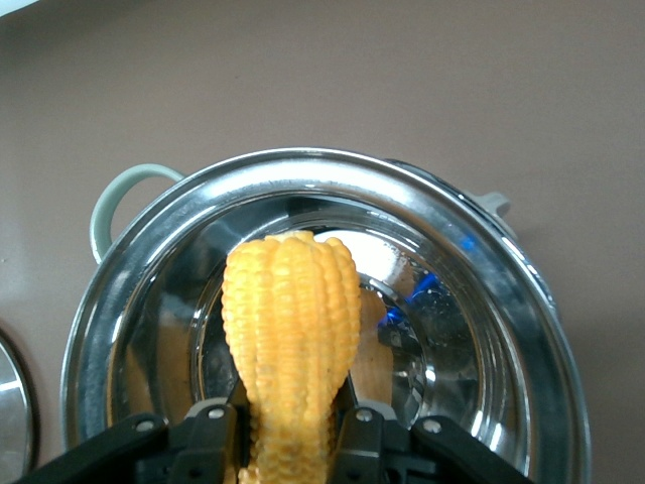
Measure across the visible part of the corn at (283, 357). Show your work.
Real size ≈ 4.1 cm
Edges: (233, 357), (354, 357)
Apparent size = 354 − 233 = 121 px
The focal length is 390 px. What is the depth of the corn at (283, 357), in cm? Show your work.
Depth = focal length × real size / apparent size = 390 × 4.1 / 121 = 13.2 cm
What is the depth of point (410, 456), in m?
0.10
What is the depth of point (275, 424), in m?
0.13
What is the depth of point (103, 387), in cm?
20.2
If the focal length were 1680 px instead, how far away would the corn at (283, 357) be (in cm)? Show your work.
Depth = focal length × real size / apparent size = 1680 × 4.1 / 121 = 56.9 cm
